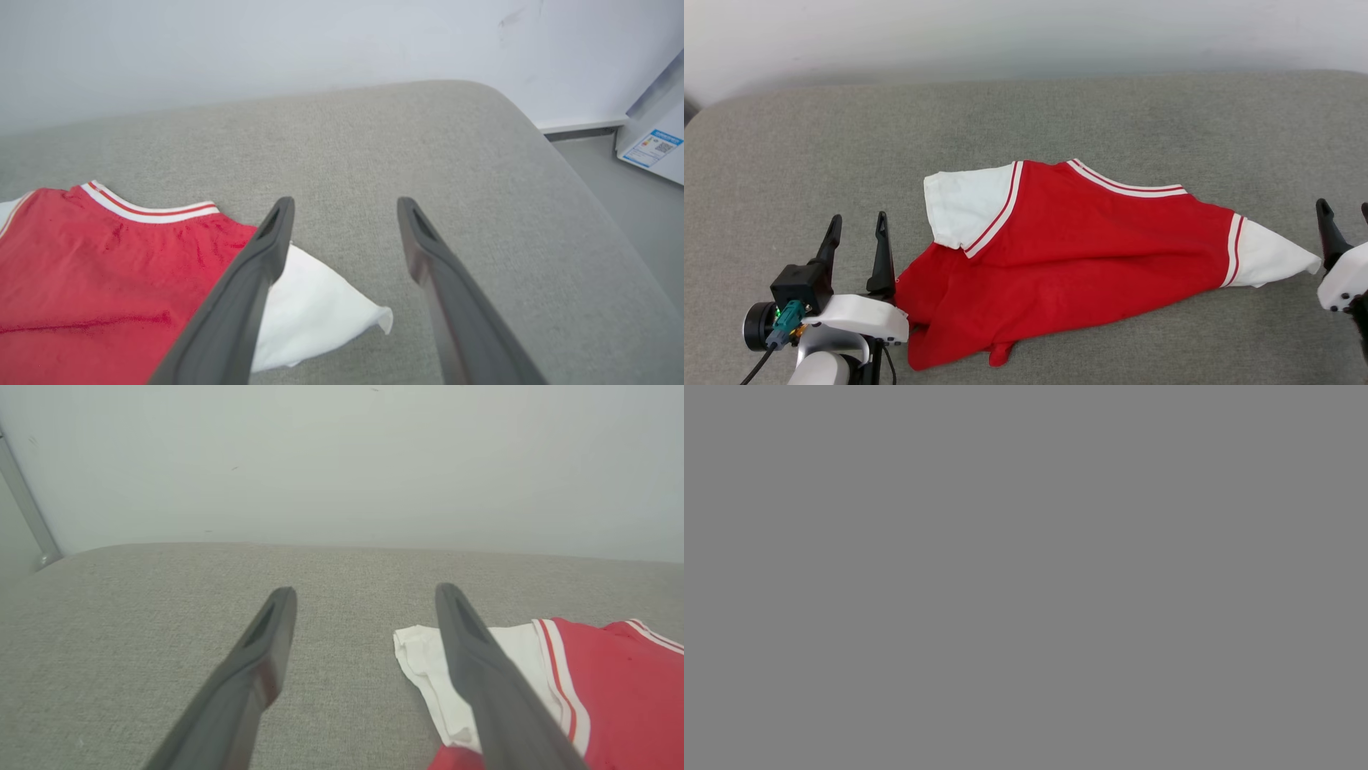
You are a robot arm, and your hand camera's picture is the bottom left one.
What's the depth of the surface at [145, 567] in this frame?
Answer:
39.6 centimetres
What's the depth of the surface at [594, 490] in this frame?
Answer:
51.1 centimetres
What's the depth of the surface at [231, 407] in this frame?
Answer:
50.0 centimetres
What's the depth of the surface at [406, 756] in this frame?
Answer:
20.3 centimetres
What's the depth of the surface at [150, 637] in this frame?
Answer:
29.4 centimetres
